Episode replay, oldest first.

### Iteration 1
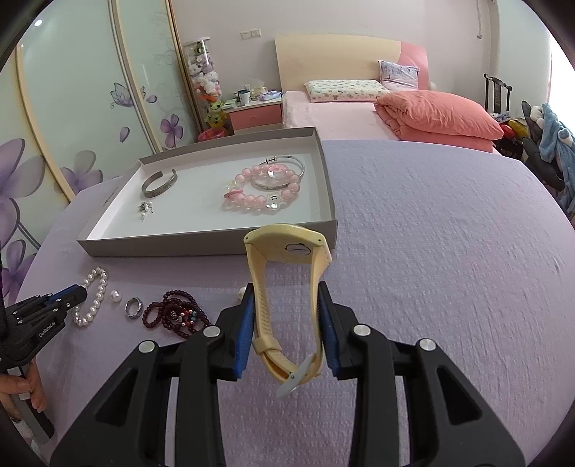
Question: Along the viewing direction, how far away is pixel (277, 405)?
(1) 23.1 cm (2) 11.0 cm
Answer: 2


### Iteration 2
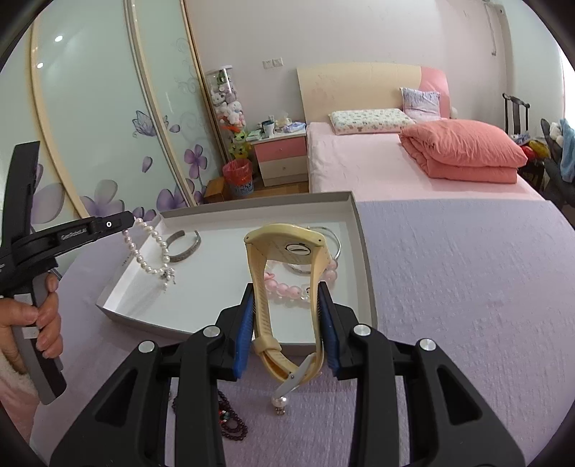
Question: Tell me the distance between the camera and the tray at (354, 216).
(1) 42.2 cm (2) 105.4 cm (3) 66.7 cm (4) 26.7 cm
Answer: 4

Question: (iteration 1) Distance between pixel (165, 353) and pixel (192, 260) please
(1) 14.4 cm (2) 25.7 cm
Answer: 1

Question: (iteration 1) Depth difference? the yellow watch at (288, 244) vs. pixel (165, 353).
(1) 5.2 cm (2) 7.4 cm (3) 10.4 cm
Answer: 1

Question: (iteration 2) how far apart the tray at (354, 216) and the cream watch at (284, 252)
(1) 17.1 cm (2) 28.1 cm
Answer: 1

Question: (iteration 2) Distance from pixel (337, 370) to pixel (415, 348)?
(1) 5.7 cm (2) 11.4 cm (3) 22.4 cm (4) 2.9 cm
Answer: 4

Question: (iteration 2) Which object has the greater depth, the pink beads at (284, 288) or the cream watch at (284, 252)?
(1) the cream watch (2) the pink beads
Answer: 2

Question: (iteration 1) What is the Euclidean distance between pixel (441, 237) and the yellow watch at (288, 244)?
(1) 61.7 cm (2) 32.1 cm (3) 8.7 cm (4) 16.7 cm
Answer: 4

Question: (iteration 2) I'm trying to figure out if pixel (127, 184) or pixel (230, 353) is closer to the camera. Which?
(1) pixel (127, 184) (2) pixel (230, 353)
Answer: 2

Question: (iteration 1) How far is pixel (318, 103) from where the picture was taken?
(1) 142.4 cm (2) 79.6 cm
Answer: 1

